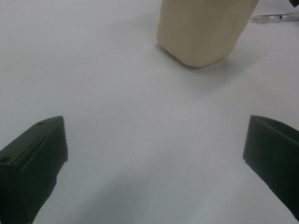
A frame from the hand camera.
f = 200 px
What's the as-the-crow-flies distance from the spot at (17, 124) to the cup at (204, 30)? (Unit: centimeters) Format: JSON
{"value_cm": 19.4}
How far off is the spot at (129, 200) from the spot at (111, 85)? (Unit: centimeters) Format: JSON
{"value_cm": 11.8}
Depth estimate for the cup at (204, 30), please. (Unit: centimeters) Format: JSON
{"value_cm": 20.6}
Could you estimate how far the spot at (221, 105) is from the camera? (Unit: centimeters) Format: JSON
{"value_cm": 21.6}
